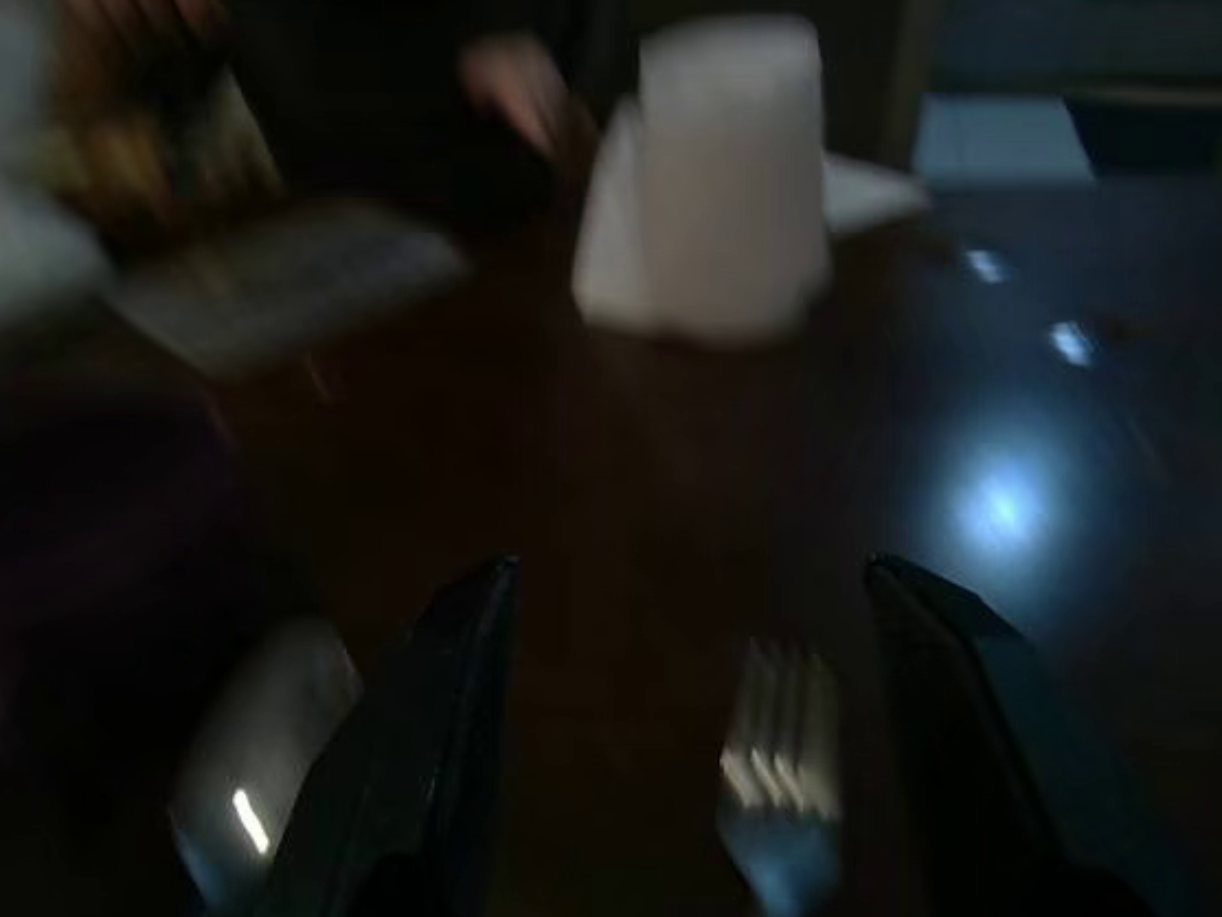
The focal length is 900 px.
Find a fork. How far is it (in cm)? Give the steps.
Location: (779, 797)
Endpoints: (718, 822), (839, 822)
Span in pixels = 839 - 718 = 121 px
Physical span ≈ 2.7 cm
Depth = focal length × physical span / span in pixels = 900 × 2.7 / 121 = 20.1 cm
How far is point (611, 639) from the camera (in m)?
0.25
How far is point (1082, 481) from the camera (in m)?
0.30
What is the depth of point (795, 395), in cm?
34.8
